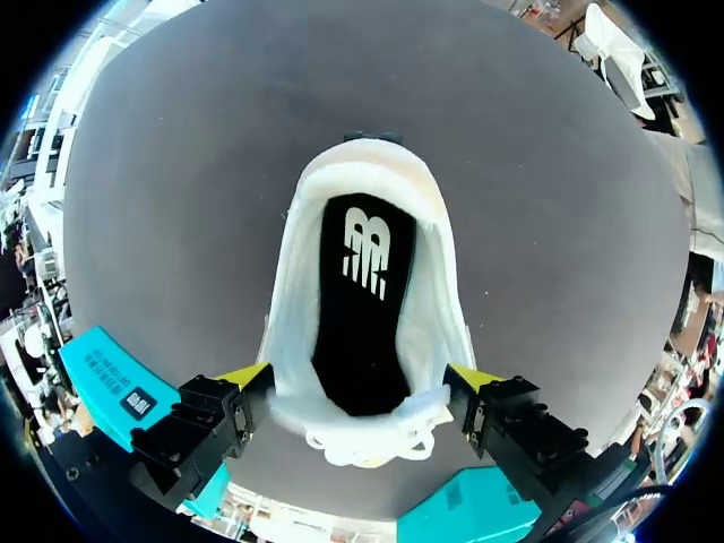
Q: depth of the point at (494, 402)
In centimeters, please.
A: 5.9 centimetres
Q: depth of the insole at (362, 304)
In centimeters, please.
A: 16.0 centimetres
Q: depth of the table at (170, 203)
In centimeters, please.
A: 19.5 centimetres
